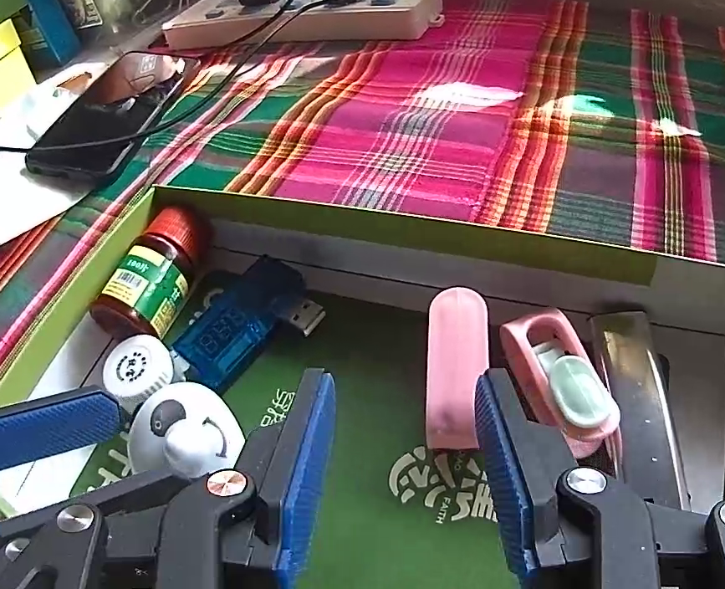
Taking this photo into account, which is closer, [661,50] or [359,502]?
[359,502]

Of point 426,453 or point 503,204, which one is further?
point 503,204

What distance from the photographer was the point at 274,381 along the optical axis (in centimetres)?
17.7

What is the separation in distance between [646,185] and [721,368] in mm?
100

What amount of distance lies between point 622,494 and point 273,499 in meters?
0.057

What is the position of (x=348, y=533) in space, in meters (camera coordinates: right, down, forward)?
(-0.005, 0.070, 0.140)

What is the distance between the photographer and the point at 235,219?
20.3 centimetres

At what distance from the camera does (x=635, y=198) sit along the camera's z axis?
20.3 cm

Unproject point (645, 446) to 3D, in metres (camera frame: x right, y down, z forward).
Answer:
(0.079, 0.045, 0.126)

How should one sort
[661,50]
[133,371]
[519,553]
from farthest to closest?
[661,50]
[133,371]
[519,553]

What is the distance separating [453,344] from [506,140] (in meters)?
0.140

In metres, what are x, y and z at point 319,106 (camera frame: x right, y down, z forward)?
(-0.026, -0.109, 0.286)

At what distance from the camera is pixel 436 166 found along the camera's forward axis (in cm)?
24.0

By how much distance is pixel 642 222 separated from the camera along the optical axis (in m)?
0.194

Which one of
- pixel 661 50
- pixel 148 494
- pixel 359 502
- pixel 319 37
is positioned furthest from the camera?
pixel 319 37

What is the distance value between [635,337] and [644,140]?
132mm

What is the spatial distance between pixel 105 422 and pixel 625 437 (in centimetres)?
15.6

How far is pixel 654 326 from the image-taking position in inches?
6.20

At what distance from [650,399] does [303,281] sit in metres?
0.126

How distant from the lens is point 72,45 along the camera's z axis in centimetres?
51.5

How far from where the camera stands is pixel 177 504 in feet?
0.250

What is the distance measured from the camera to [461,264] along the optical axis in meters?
0.172

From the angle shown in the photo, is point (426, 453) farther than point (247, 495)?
Yes
